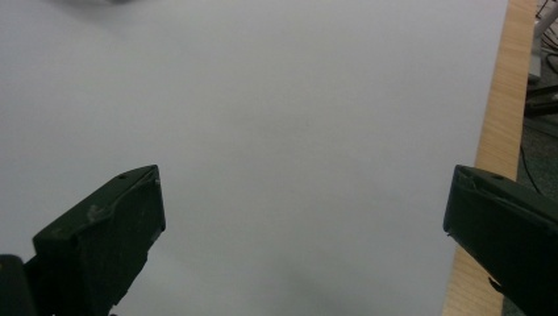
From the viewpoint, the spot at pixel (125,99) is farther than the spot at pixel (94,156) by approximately 1.1 inches.
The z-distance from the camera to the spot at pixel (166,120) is 8.0 inches.
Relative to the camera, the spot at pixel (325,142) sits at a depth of 7.9 inches.
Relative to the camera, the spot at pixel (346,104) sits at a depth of 8.7 inches.
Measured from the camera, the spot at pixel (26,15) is 10.2 inches away.
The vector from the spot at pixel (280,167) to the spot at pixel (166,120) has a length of 3.5 inches.
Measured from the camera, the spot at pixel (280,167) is 7.4 inches away.
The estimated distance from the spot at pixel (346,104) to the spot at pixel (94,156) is 7.1 inches.
